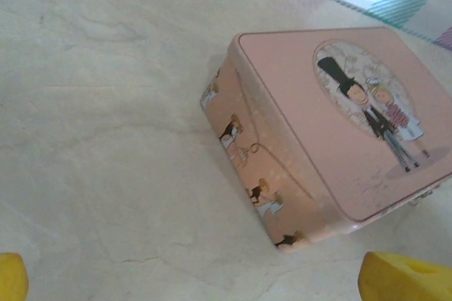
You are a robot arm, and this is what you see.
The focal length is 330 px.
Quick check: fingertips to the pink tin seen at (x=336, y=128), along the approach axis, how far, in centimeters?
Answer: 17.2 centimeters
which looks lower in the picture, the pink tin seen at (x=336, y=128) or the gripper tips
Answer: the gripper tips
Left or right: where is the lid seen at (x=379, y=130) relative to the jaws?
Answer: right
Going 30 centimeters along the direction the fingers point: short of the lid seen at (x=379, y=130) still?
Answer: no
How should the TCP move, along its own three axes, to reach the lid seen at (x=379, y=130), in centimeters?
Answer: right by 16.1 centimeters; down by 3.8 centimeters; forward by 18.9 centimeters
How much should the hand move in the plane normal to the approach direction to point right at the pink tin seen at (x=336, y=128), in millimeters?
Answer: right by 115 millimeters; down by 30 millimeters
